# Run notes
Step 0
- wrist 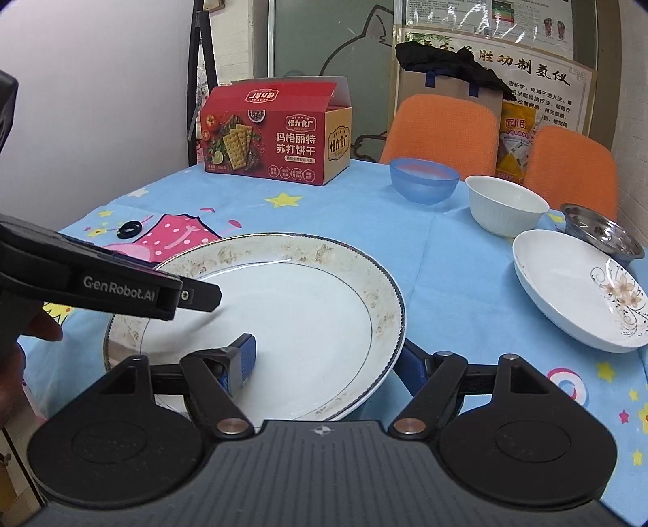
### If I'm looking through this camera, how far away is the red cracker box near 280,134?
Somewhere near 405 millimeters.

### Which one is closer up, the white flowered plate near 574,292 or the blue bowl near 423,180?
The white flowered plate, I think.

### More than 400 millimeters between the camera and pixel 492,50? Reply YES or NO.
YES

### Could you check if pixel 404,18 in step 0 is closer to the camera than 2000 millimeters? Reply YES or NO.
YES

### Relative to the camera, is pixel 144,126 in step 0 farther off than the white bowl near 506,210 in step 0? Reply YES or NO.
YES

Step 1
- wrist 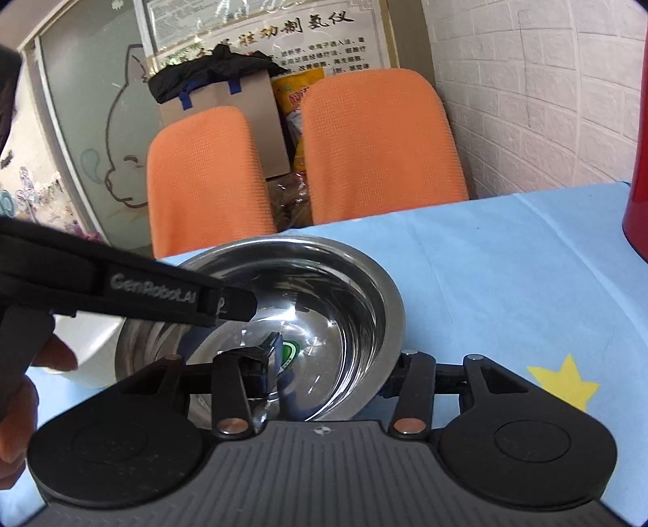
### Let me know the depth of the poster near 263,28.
Maybe 860 millimeters.

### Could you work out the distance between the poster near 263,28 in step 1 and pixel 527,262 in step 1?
I'd say 1160 millimeters.

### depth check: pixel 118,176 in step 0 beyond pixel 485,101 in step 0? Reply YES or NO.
NO

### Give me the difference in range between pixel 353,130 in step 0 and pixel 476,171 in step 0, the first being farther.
Just about 695 millimeters.

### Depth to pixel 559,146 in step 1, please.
Roughly 400 millimeters.

